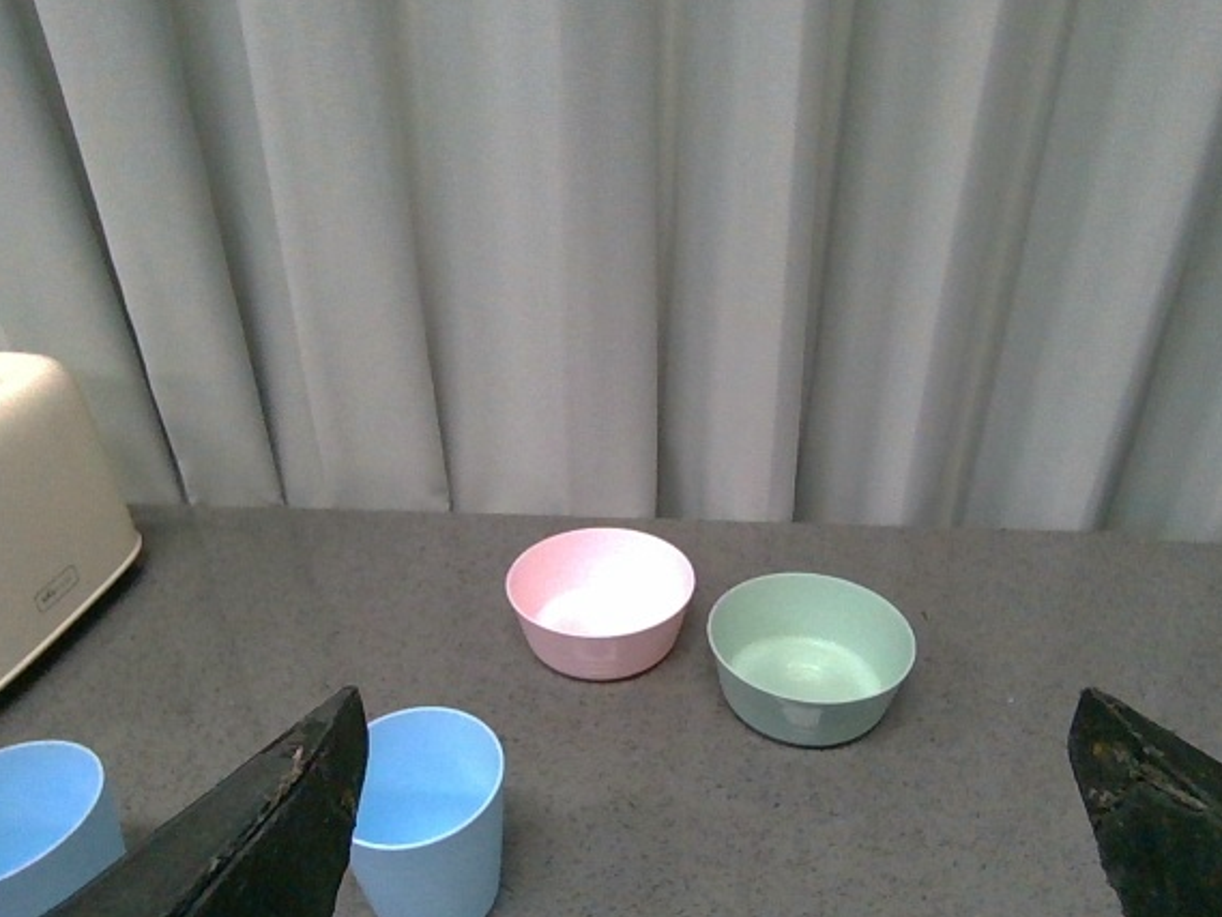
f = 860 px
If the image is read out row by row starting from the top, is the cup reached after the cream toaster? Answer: Yes
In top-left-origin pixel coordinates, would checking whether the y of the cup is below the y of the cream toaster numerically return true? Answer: No
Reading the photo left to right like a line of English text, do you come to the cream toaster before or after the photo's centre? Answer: Before
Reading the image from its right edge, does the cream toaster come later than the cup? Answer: Yes
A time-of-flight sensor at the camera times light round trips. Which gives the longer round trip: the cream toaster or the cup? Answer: The cream toaster
